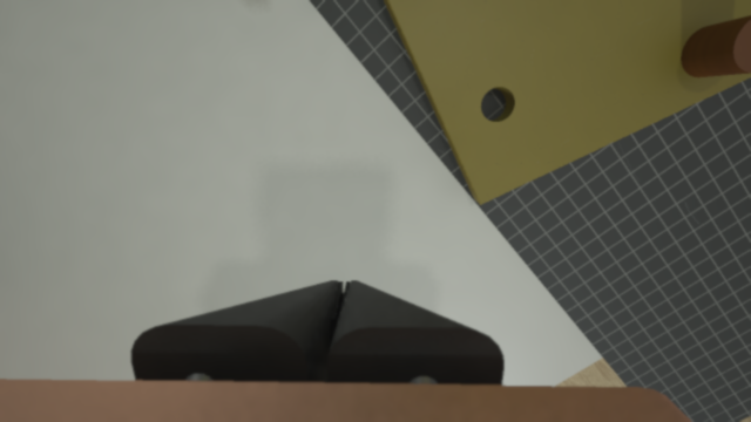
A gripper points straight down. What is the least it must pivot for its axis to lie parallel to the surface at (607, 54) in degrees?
90
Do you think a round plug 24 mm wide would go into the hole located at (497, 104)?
no
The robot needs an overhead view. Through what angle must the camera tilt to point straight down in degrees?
18
